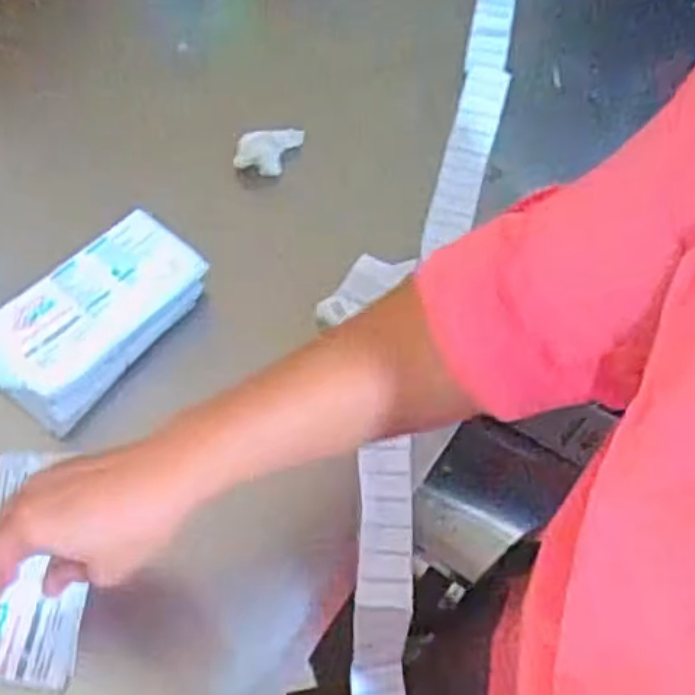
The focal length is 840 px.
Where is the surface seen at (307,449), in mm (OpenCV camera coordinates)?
(-20, 50, 417)

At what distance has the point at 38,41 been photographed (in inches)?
34.59

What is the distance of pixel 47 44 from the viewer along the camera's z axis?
88.7 cm

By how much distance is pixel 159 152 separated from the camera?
3.364 feet

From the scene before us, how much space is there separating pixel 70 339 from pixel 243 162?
0.788 ft

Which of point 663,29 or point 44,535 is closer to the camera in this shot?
point 44,535

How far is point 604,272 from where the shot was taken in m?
0.363

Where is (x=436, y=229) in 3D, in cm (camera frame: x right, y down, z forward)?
(7.3, -9.8, 70.9)

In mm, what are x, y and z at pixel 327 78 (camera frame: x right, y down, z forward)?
(-25, -334, 1039)

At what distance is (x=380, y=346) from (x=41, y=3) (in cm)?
66.1

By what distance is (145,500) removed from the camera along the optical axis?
40.3 centimetres

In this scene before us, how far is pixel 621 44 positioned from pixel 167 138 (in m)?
0.523

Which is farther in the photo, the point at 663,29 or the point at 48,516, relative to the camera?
the point at 663,29

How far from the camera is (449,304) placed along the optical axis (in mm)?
404

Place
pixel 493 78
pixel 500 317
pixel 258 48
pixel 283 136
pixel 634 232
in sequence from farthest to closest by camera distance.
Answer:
pixel 258 48, pixel 493 78, pixel 283 136, pixel 500 317, pixel 634 232

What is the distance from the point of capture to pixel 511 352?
39.2 cm

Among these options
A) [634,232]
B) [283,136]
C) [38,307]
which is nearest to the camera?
[634,232]

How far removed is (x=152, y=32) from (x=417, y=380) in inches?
26.70

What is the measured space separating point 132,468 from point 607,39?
2.398ft

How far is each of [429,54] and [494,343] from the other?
77.6cm

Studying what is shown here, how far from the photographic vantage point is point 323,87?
1045 mm

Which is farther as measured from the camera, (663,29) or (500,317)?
(663,29)

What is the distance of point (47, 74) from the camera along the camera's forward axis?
912mm
